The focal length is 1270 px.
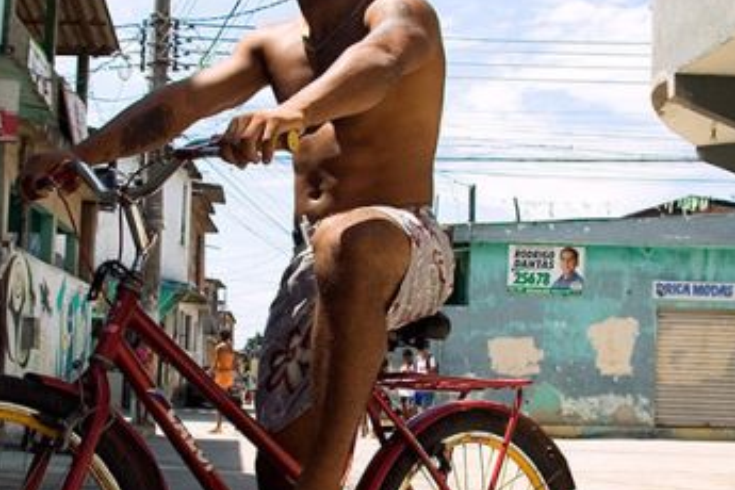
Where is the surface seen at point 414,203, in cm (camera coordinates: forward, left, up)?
(284, -10, 9)

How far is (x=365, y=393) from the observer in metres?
2.55

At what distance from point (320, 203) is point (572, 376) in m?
23.8

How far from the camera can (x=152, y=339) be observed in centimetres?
247

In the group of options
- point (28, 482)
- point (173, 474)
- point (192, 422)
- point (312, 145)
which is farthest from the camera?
point (192, 422)

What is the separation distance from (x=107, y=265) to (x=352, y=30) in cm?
86

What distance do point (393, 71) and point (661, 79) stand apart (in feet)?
29.0

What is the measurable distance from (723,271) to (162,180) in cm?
2529

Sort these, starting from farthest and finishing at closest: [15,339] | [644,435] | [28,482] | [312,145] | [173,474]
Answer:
[644,435], [15,339], [173,474], [312,145], [28,482]

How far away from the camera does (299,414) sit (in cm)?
268

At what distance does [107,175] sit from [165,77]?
58.2 ft

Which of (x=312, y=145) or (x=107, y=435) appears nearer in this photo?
(x=107, y=435)

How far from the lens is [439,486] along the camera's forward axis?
2.88 m

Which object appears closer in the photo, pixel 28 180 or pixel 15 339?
pixel 28 180

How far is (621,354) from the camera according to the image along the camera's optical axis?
26002 millimetres

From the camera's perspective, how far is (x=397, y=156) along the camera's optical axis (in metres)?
2.85

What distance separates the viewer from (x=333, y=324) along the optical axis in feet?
8.34

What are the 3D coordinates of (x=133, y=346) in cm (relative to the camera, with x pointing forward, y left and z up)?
(243, 45, -20)

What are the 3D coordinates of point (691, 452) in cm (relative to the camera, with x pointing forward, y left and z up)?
(1814, -463, -298)

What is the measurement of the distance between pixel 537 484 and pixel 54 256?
16.8 meters

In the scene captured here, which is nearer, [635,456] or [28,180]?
[28,180]

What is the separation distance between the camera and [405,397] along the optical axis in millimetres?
3132

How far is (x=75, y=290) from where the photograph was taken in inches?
739
